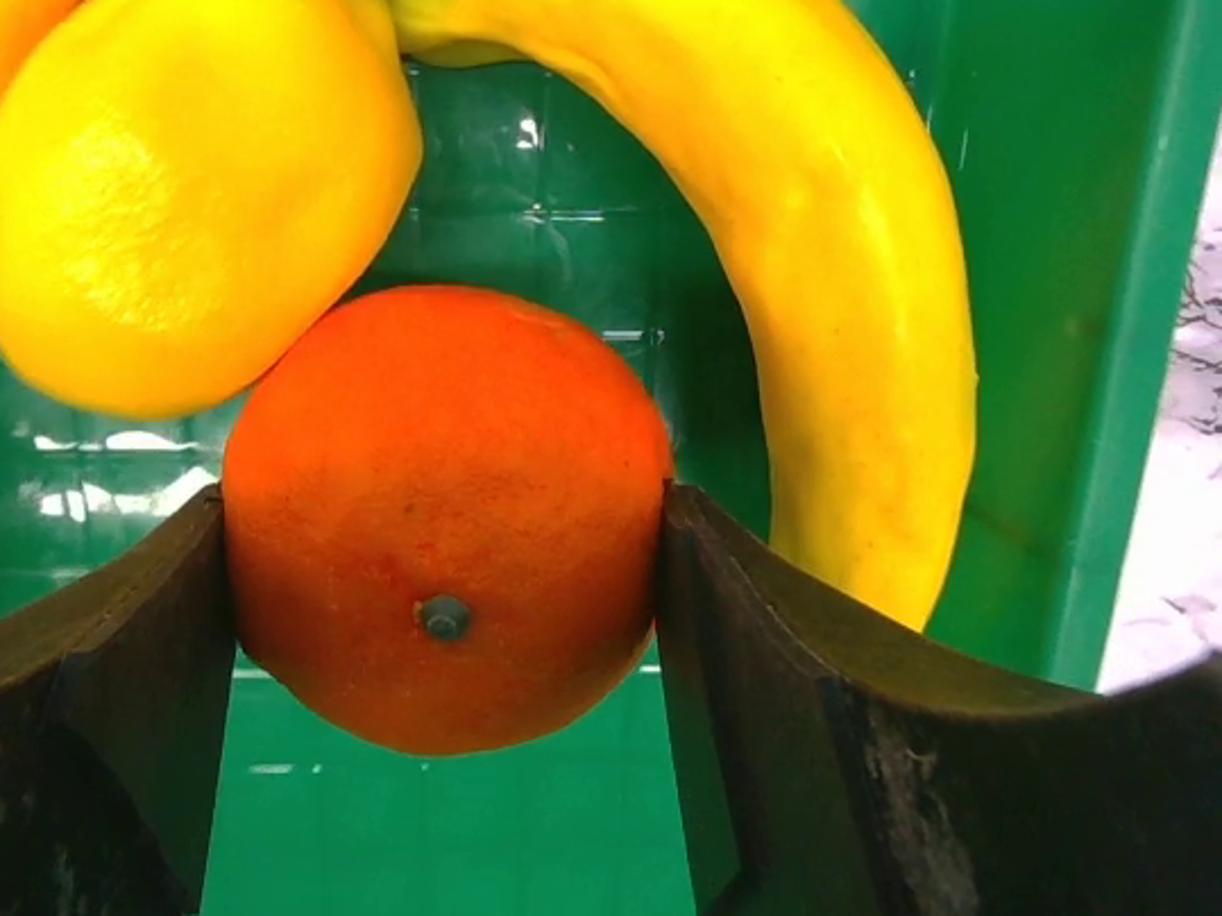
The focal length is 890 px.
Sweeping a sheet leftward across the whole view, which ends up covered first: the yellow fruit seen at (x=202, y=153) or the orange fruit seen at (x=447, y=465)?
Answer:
the orange fruit
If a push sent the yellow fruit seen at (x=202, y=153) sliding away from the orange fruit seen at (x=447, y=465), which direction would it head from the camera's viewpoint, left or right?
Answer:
left
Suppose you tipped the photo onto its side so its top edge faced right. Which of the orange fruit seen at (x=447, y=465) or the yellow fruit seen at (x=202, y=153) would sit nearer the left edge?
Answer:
the orange fruit
